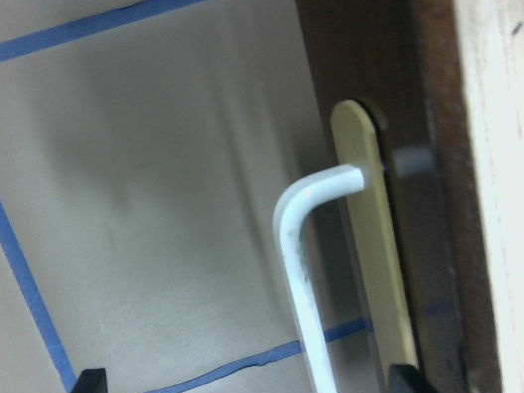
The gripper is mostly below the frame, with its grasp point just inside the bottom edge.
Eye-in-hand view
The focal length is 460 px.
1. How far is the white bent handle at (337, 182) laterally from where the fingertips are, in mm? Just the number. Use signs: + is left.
-30
